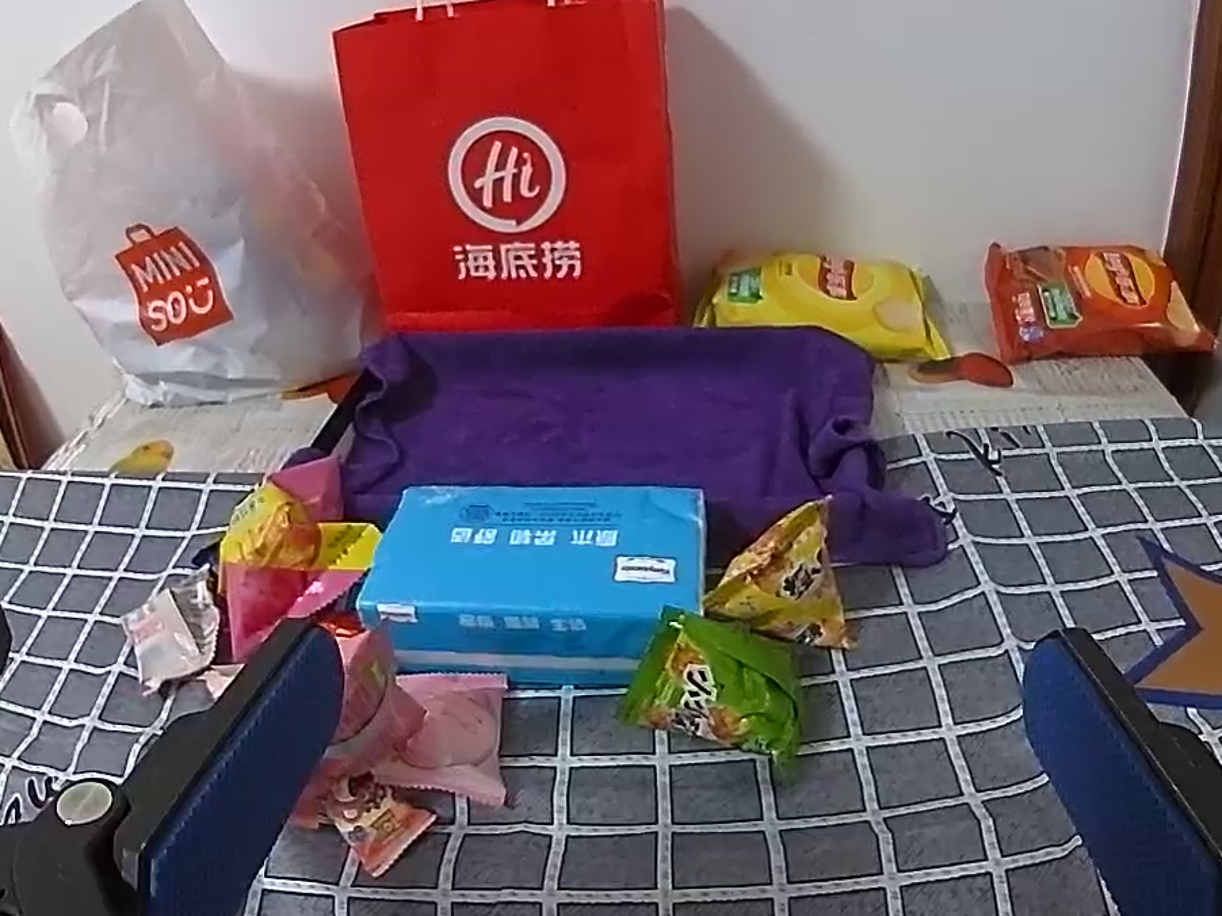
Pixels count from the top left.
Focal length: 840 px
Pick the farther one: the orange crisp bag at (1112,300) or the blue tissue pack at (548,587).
The orange crisp bag

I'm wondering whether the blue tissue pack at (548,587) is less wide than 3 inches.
No

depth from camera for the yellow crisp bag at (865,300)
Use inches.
25 inches

